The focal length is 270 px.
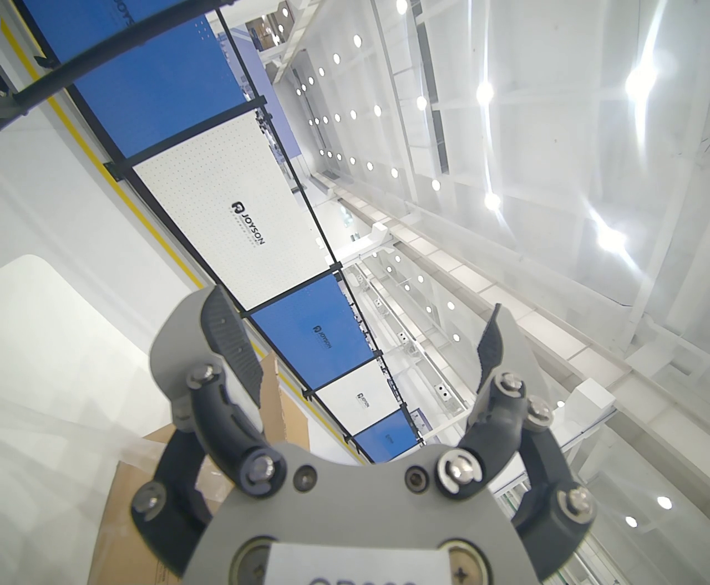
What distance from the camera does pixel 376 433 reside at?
4.439m

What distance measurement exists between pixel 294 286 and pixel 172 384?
2.648 m

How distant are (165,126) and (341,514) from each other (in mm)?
2436

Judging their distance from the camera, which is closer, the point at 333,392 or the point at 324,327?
the point at 324,327

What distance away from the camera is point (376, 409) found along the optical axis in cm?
410.7

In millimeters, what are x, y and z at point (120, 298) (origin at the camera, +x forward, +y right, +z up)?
(1328, -1269, -33)

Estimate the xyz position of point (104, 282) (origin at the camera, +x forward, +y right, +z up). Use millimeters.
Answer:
(1267, -1302, 52)

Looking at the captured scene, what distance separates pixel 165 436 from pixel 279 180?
2146mm

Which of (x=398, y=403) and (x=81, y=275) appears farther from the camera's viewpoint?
(x=398, y=403)

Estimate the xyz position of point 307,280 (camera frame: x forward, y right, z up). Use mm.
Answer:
(2671, -553, 121)

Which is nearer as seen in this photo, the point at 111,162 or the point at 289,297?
the point at 111,162

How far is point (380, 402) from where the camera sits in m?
4.050

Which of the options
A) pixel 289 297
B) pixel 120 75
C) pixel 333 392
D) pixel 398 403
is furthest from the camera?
pixel 398 403

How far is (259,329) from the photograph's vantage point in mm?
2746

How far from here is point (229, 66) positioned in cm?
168.0

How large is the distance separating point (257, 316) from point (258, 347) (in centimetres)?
34.7

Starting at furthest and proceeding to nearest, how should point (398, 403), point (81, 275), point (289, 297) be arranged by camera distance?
point (398, 403)
point (289, 297)
point (81, 275)

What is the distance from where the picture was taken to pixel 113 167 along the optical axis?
5.592 feet

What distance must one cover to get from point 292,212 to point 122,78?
1.360 meters

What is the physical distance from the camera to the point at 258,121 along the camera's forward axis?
6.211 feet

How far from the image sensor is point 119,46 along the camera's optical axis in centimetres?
32.3

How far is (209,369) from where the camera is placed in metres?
0.075

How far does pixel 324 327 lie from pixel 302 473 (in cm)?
302.6
